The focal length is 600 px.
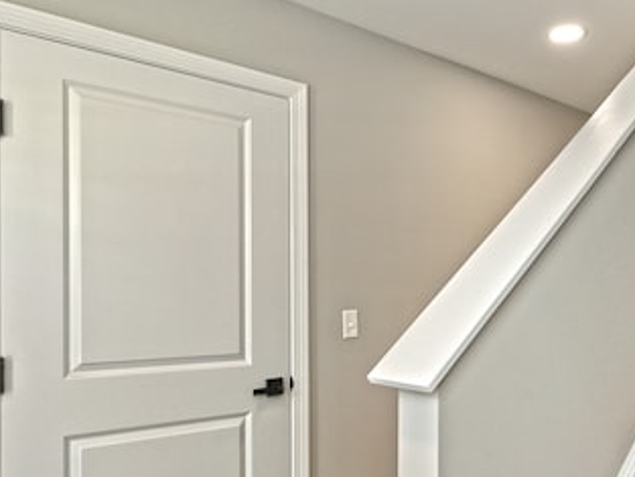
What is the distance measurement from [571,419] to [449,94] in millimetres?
1839

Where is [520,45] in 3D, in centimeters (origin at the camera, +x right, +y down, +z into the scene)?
(90, -84, 262)

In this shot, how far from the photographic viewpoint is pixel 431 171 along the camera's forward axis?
273 cm

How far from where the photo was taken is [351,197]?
247 centimetres

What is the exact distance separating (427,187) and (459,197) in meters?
0.23

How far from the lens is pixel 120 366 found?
1965 mm

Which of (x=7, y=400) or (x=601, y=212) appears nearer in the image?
(x=601, y=212)

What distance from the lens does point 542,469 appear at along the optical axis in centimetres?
129

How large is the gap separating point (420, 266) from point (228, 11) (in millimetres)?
1257

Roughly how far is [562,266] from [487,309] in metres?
0.30

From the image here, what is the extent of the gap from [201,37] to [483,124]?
1.44 metres

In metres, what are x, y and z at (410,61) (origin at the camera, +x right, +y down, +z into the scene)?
(0.43, -0.77, 2.69)

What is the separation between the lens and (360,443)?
2.39 metres

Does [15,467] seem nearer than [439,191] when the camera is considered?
Yes

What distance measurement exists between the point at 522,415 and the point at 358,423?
123 cm

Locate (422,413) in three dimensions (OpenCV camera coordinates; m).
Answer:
(0.21, 0.35, 1.14)

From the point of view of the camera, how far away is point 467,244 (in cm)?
287

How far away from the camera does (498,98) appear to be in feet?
9.95

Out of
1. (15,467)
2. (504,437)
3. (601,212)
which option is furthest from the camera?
(15,467)

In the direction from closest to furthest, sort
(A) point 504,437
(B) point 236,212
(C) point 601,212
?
1. (A) point 504,437
2. (C) point 601,212
3. (B) point 236,212

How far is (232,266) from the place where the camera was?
7.14 feet

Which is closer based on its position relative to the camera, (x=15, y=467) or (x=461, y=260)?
(x=15, y=467)

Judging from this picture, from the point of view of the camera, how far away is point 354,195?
8.13ft
